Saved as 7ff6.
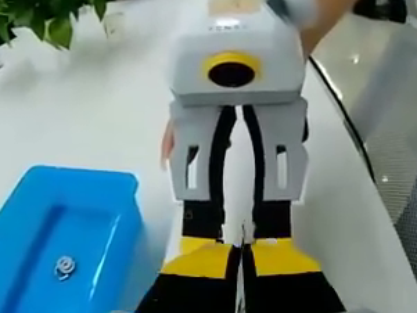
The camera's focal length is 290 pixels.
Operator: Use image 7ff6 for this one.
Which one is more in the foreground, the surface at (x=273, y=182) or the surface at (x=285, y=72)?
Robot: Checking the surface at (x=273, y=182) against the surface at (x=285, y=72), the one with less depth is the surface at (x=285, y=72).
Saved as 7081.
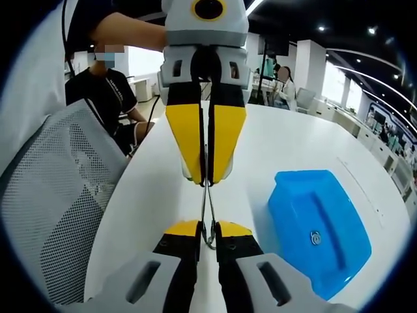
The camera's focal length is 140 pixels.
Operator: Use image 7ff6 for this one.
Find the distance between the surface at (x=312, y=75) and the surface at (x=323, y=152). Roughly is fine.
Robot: distance from the surface at (x=312, y=75) to the surface at (x=323, y=152) is roughly 24 cm
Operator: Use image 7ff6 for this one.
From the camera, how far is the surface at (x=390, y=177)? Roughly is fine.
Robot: Relative to the camera, the surface at (x=390, y=177) sits at a depth of 31 cm.
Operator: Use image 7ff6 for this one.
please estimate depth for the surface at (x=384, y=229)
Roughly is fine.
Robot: Measured from the camera, the surface at (x=384, y=229) is 23 cm away.
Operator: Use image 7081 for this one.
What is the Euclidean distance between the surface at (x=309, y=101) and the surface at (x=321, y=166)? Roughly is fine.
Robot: Between the surface at (x=309, y=101) and the surface at (x=321, y=166), the distance is 226 cm.
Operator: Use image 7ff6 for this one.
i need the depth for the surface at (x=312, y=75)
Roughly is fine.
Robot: From the look of it, the surface at (x=312, y=75) is 51 cm from the camera.
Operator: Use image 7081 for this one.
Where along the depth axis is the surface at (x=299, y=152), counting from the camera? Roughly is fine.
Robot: The estimated depth of the surface at (x=299, y=152) from the camera is 30 cm.
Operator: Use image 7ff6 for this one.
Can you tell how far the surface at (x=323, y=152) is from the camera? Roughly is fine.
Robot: Seen from the camera, the surface at (x=323, y=152) lies at a depth of 33 cm.
